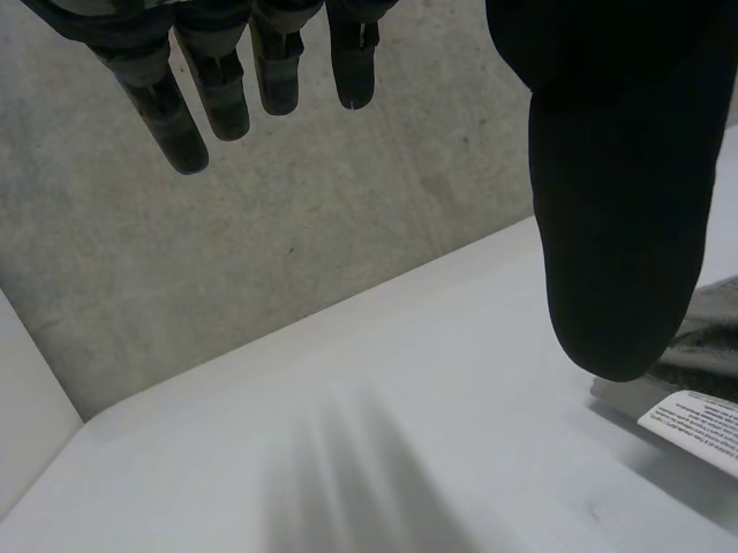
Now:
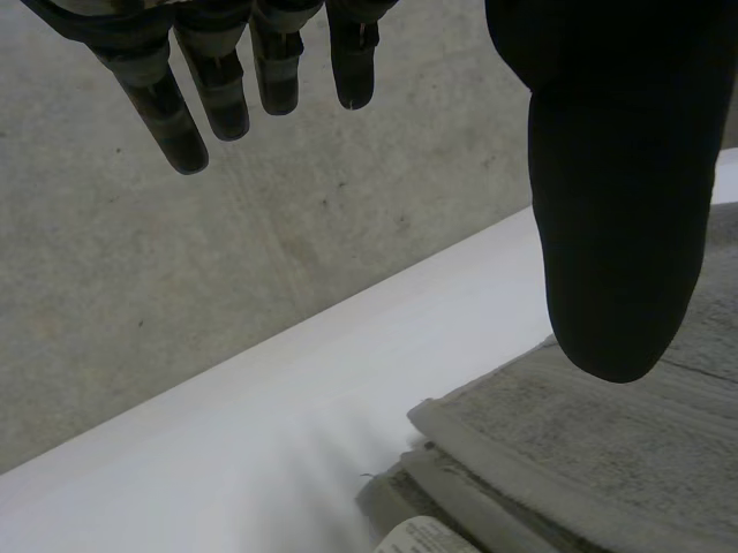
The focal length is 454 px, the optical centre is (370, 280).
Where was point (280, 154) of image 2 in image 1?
[425, 89]
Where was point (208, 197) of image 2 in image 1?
[355, 131]
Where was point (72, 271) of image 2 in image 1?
[235, 198]
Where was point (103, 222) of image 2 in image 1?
[262, 154]
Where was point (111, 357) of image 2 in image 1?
[265, 280]
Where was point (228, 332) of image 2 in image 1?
[368, 264]
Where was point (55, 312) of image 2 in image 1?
[221, 236]
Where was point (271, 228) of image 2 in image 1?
[412, 164]
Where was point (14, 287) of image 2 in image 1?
[189, 211]
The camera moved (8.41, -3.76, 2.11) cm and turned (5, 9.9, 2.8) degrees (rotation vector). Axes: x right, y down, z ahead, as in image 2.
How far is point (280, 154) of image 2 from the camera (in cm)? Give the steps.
Same point in image 1: (425, 89)
Lens distortion: small
With the camera's turn undone = (425, 89) rotated by (-5, -9.9, -2.8) degrees = (338, 134)
Disparity in x = 338 - 280 = 58 px
Pixels from centre = 338 - 370 = -32 px
Depth = (focal length × move right - pixels from centre × move ahead) / disparity = (454 × 8.41 - (-32) × 2.11) / 58 = (3818.14 - (-67.52)) / 58 = 3885.66 / 58 = 67.0 cm
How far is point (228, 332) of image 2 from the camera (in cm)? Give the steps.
Same point in image 1: (368, 264)
Lens distortion: small
With the camera's turn undone = (368, 264) rotated by (-5, -9.9, -2.8) degrees = (289, 306)
Disparity in x = 289 - 228 = 61 px
Pixels from centre = 289 - 370 = -81 px
Depth = (focal length × move right - pixels from centre × move ahead) / disparity = (454 × 8.41 - (-81) × 2.11) / 61 = (3818.14 - (-170.91)) / 61 = 3989.05 / 61 = 65.4 cm
